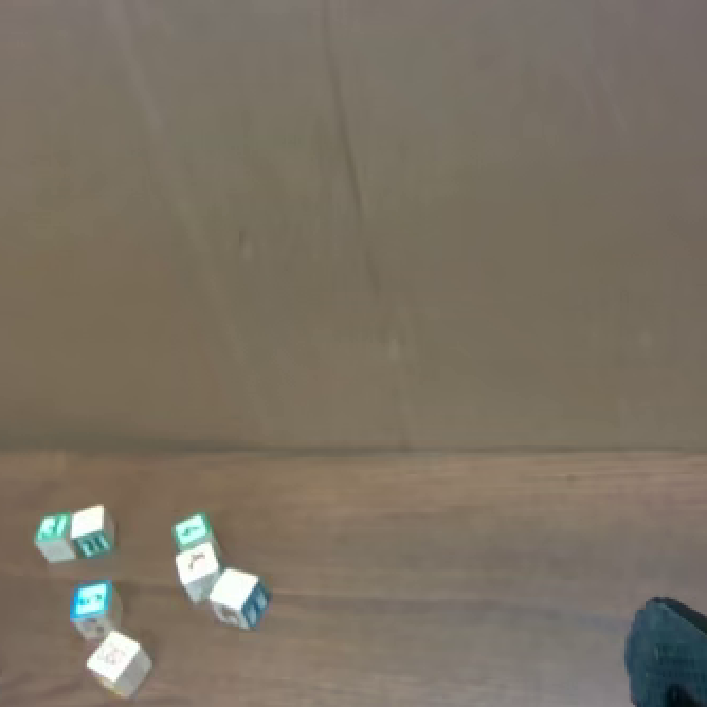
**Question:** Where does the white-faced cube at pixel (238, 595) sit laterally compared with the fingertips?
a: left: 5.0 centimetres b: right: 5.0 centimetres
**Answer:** a

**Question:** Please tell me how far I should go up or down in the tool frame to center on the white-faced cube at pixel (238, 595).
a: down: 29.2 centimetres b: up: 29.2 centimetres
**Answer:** a

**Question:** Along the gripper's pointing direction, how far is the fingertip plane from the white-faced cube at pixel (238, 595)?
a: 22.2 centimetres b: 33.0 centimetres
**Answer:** b

